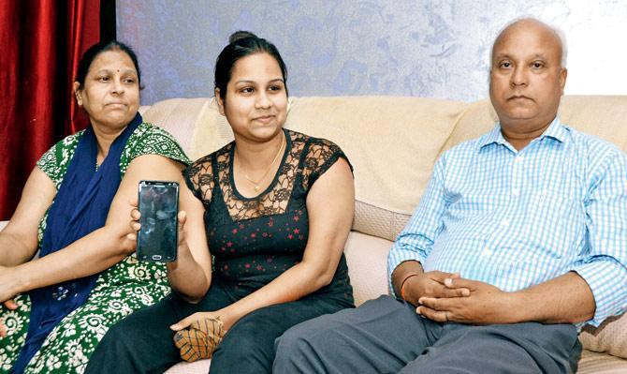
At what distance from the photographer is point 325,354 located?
134 cm

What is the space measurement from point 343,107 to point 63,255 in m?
0.91

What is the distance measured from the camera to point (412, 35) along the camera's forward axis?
2.16 meters

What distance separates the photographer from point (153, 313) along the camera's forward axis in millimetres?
1569

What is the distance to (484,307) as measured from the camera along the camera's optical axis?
1.36 meters

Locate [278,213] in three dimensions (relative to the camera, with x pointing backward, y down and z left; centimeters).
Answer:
(-167, 7, 9)

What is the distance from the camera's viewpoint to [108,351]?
4.72 ft

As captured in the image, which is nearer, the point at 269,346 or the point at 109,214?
the point at 269,346

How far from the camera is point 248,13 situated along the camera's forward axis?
8.41ft

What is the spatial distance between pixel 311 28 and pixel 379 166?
740 mm

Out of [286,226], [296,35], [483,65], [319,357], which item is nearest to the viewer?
[319,357]

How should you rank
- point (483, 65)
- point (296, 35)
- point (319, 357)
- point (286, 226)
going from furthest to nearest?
point (296, 35) → point (483, 65) → point (286, 226) → point (319, 357)

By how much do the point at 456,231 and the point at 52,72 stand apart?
1.88 m

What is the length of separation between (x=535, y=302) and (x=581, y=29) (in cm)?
93

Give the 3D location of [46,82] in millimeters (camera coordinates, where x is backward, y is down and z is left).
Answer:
(-2686, -420, 1081)

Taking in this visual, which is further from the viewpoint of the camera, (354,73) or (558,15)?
(354,73)

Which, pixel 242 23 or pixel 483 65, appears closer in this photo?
pixel 483 65

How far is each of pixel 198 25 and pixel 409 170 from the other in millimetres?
1279

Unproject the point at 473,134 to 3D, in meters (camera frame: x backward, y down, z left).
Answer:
(-1.78, -0.14, -0.43)

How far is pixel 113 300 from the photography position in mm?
1684

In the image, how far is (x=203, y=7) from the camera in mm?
2691

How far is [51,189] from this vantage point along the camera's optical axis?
2027 mm

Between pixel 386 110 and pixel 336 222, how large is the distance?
18.4 inches
